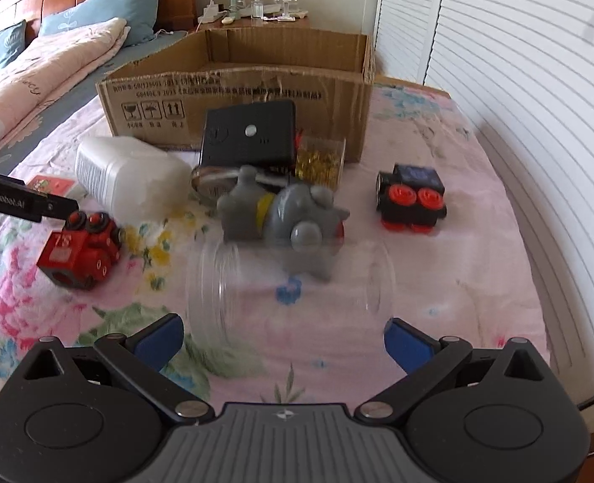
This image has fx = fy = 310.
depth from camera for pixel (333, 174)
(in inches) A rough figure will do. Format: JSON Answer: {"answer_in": 8}
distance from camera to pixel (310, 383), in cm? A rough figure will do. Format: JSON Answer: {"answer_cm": 14}
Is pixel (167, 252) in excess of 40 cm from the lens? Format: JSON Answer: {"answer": false}
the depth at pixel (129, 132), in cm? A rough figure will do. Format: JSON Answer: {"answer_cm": 27}
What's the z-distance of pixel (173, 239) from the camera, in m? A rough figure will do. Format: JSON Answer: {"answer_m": 0.20}
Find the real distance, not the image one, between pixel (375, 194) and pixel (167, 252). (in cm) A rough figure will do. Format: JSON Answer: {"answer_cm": 15}
